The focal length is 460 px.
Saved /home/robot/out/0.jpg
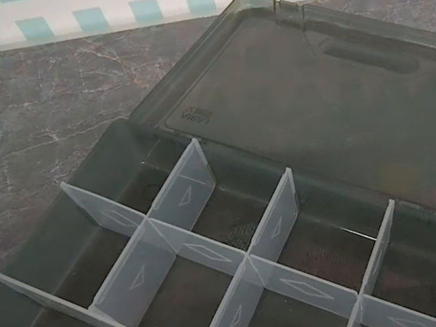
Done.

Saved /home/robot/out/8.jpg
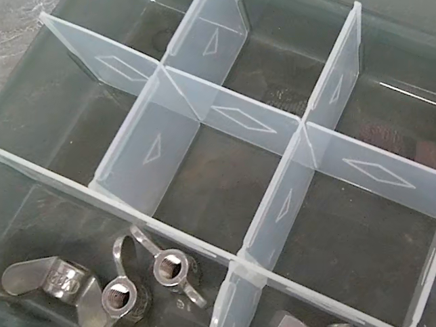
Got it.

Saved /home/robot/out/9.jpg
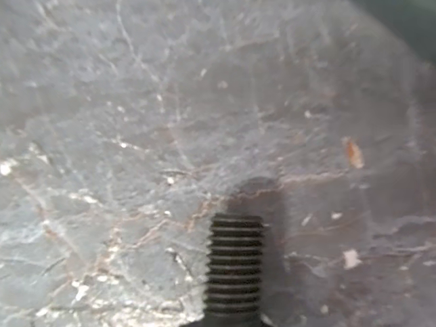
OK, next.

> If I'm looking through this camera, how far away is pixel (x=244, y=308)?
10.2 centimetres from the camera.
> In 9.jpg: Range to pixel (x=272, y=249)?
About 11.5 centimetres.
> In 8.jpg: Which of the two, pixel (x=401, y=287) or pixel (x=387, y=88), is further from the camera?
Pixel (x=387, y=88) is more distant.
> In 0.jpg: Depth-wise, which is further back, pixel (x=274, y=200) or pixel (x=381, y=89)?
Pixel (x=381, y=89), it's more distant.
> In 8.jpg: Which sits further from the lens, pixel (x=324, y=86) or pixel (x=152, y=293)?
Pixel (x=152, y=293), I'd say.
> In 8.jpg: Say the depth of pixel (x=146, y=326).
Somewhere near 24.4 centimetres.
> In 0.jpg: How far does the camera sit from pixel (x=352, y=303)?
I'd say 26.0 centimetres.
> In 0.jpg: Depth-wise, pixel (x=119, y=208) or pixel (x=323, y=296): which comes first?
That would be pixel (x=323, y=296).
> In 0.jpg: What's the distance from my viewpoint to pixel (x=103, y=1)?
About 55.6 centimetres.
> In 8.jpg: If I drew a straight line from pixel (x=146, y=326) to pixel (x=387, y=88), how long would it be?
Straight line: 17.7 centimetres.
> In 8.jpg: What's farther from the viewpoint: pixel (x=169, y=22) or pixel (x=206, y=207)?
Pixel (x=169, y=22) is further away.
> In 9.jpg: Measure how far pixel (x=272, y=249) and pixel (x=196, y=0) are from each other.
It's about 5.9 centimetres.
